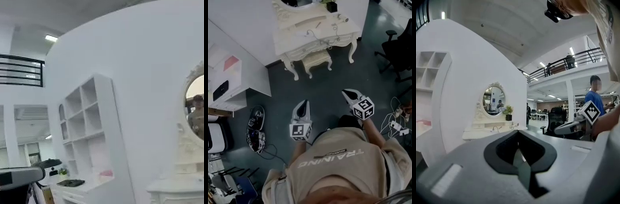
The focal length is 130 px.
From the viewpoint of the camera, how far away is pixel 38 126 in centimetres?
445.7

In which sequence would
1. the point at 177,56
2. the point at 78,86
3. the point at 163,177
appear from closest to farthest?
1. the point at 163,177
2. the point at 177,56
3. the point at 78,86

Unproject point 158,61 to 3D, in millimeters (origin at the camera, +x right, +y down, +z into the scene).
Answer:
(537, -434, 1289)

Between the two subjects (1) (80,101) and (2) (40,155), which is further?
(2) (40,155)

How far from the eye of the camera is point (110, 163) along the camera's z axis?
1.297 m

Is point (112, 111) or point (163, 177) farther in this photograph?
point (112, 111)

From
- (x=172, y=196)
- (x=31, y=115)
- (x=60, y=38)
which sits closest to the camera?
(x=172, y=196)

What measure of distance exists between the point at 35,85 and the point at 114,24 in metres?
2.622

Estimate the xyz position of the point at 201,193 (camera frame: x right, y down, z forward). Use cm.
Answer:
(54.4, 47.8, 47.4)

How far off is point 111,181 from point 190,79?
123.7cm

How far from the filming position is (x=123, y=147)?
58.12 inches

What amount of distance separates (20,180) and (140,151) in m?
1.319

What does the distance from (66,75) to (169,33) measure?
1967 millimetres

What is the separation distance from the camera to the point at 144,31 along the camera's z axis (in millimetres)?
1475

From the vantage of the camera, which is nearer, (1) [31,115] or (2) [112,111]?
(2) [112,111]

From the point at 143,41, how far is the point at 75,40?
155.6 cm

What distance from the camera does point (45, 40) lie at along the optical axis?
4.422m

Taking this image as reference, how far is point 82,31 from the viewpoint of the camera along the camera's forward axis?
2501mm

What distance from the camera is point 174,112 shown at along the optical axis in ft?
3.572

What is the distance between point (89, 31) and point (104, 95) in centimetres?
137.7

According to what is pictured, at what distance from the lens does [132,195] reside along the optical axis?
128.4 centimetres

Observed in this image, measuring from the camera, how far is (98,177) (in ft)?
4.564

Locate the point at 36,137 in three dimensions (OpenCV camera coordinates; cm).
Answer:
(-220.6, 104.8, 430.1)
